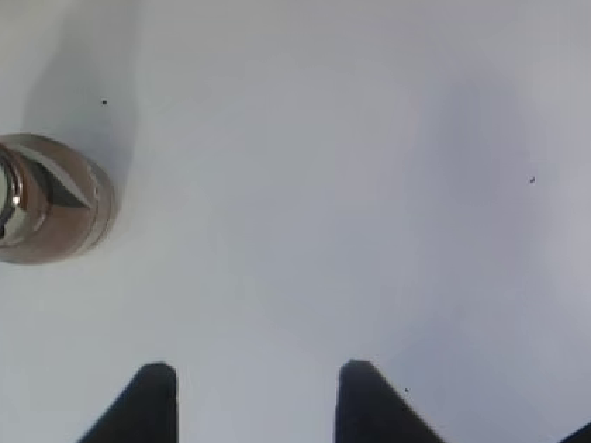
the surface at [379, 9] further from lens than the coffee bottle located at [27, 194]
yes
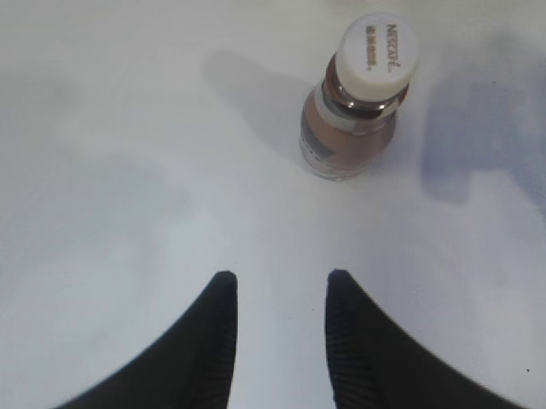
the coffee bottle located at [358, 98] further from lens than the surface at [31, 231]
no
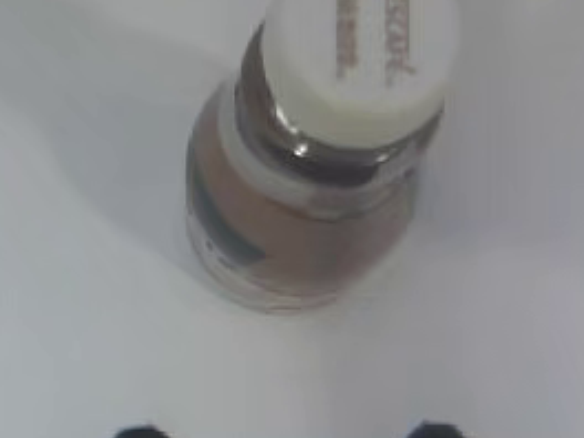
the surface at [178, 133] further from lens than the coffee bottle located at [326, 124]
yes
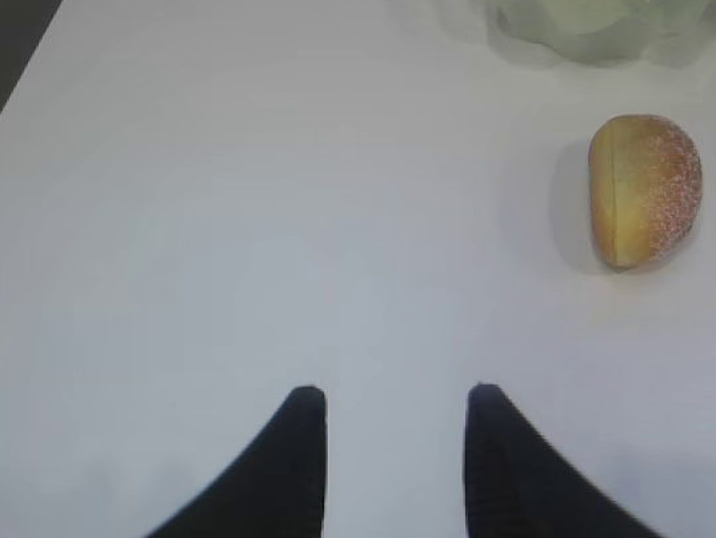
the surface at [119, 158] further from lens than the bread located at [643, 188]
yes
